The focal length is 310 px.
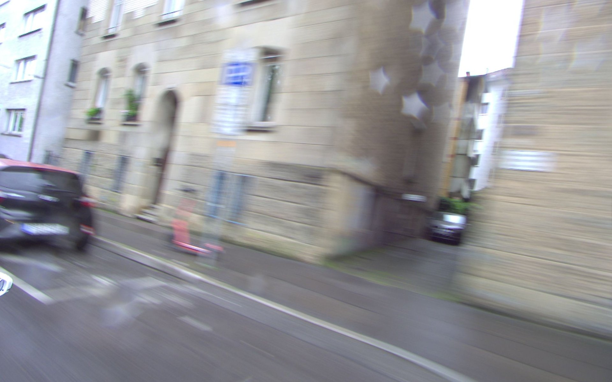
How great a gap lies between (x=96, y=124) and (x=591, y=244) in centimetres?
1461

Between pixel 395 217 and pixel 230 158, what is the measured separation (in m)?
6.25

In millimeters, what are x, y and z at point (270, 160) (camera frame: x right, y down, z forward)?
(-881, -905, 7527)

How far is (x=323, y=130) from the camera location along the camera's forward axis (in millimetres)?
6850

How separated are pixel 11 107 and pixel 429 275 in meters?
22.5

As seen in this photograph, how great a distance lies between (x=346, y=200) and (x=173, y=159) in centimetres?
543

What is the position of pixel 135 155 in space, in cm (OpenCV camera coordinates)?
(-574, -142, 1052)

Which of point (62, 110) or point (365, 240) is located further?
point (62, 110)

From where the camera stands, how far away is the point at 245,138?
800 centimetres

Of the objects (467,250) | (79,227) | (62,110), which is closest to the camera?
(79,227)

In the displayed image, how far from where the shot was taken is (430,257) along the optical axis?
10604 mm

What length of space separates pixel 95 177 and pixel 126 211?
262 cm

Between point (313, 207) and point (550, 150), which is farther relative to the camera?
point (313, 207)

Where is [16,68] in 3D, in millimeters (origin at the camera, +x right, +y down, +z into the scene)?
(-16592, -7213, 17942)

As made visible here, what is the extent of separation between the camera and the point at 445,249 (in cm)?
1301

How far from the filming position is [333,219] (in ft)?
23.2

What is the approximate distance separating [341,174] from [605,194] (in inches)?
176

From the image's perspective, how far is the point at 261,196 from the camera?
7.47 metres

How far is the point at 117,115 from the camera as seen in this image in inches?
448

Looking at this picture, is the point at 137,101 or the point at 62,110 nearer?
the point at 137,101

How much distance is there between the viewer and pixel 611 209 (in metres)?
4.32

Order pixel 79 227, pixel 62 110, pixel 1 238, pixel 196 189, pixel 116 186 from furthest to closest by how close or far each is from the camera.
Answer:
1. pixel 62 110
2. pixel 116 186
3. pixel 196 189
4. pixel 79 227
5. pixel 1 238

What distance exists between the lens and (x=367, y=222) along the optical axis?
9.32 meters
